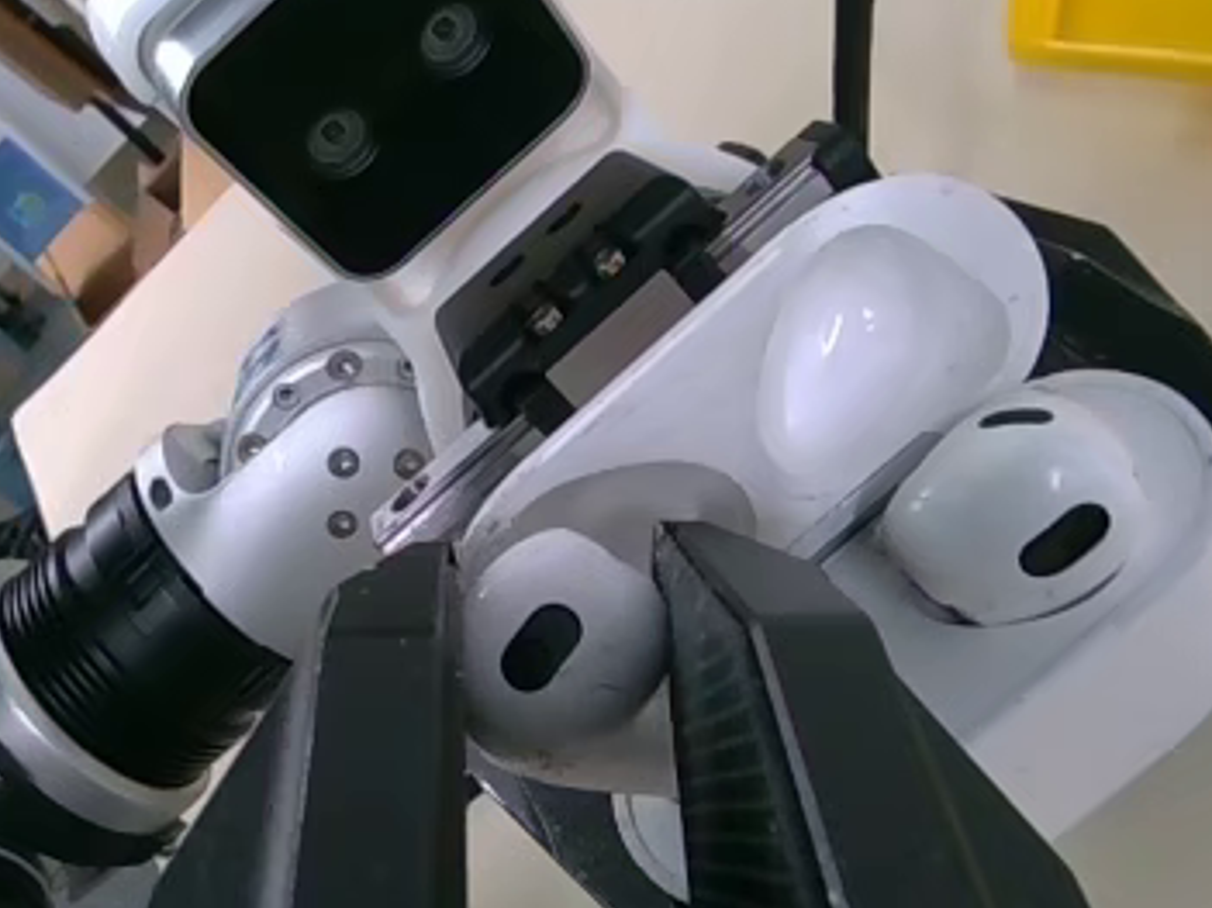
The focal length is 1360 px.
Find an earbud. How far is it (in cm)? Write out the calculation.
Position in the image: (1020, 516)
Endpoints: (934, 603), (1110, 427)
Span in pixels = √((1110 - 934)² + (603 - 427)²) = 249 px
Actual span ≈ 2.1 cm
Distance from the camera = focal length × actual span / span in pixels = 1360 × 2.1 / 249 = 11.5 cm
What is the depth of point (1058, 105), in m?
0.348
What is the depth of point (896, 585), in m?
0.123
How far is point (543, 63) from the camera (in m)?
0.166
